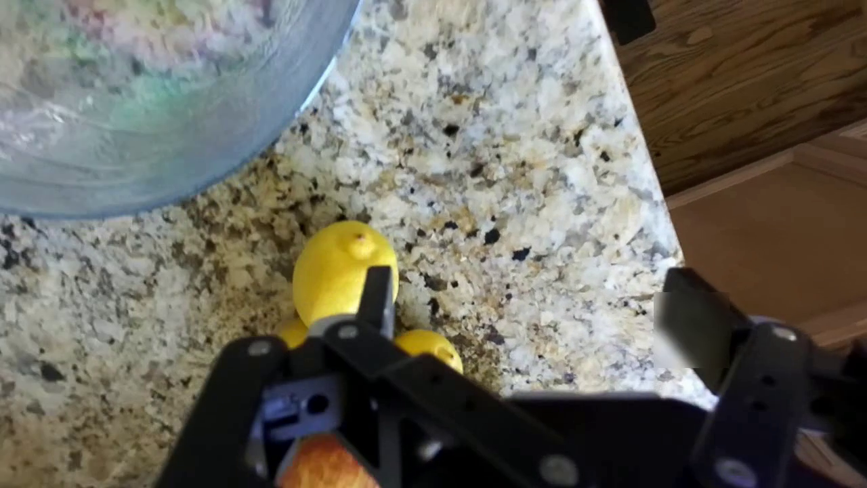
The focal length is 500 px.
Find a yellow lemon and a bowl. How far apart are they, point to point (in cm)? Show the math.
Yellow lemon: at (347, 248), depth ≈ 26.7 cm
Bowl: at (154, 87), depth ≈ 28.7 cm
Offset in the image plane ≈ 14.8 cm
Depth offset = 28.7 − 26.7 = 2.0 cm
Distance = √(offset in the image plane² + depth offset²) = √(14.8² + 2.0²) = 14.9 cm
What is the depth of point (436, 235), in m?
0.313
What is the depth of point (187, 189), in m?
0.206
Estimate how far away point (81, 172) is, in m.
0.234
